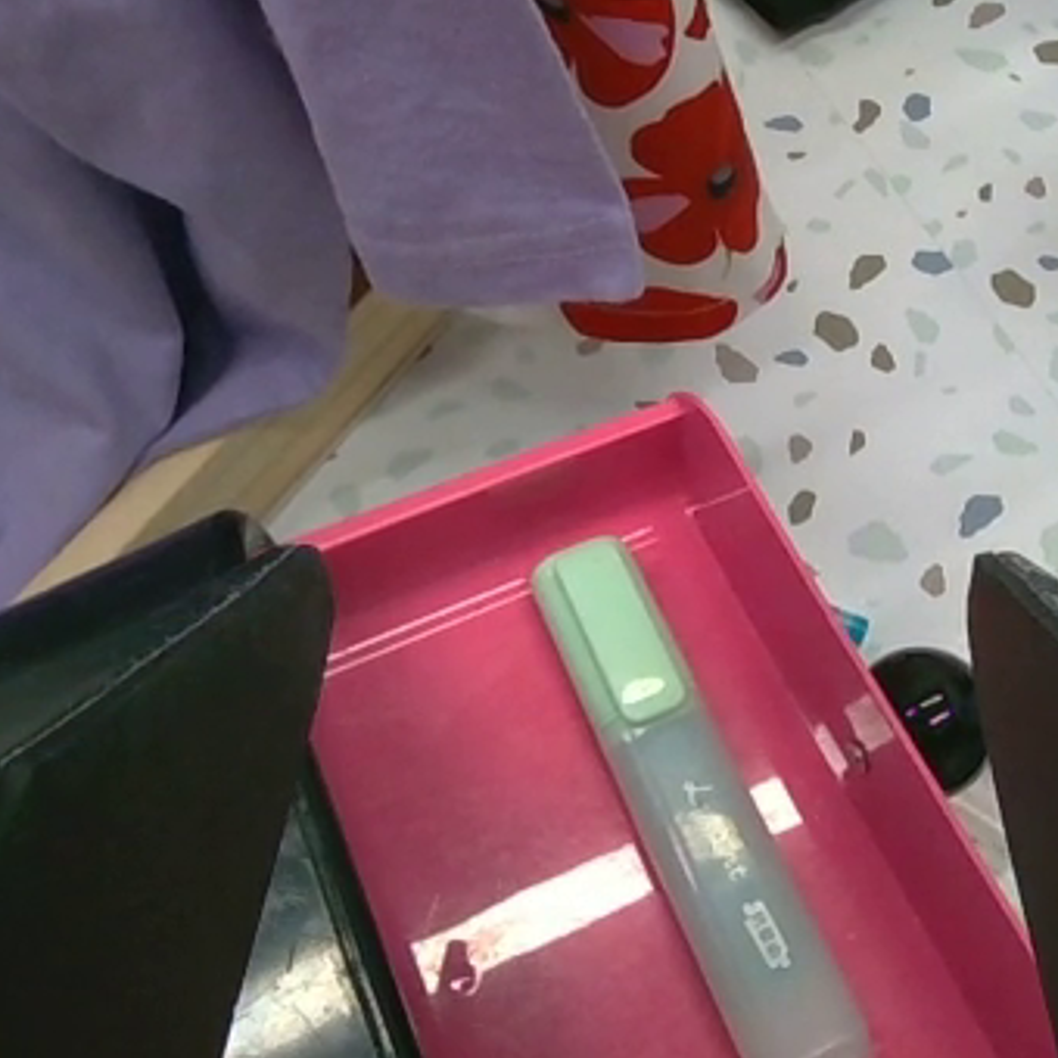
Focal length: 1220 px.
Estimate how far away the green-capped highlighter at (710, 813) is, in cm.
24.4
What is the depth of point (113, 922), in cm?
9.2
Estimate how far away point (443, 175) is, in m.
0.242
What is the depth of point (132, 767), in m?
0.095
